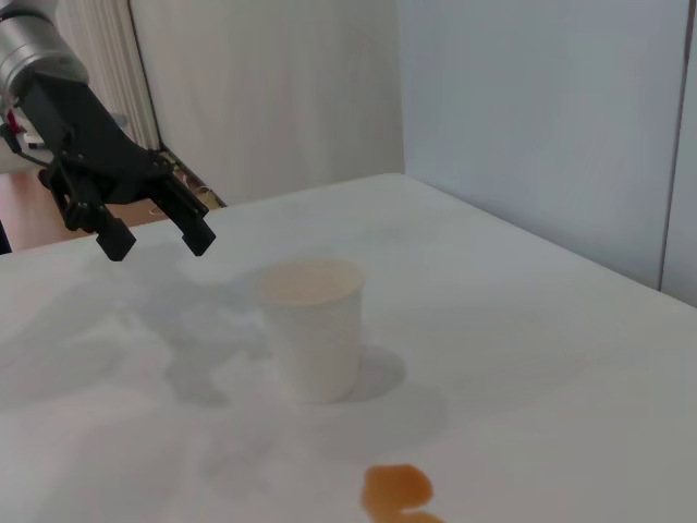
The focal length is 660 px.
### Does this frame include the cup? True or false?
True.

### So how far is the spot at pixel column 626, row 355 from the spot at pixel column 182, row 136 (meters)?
About 2.45 meters.

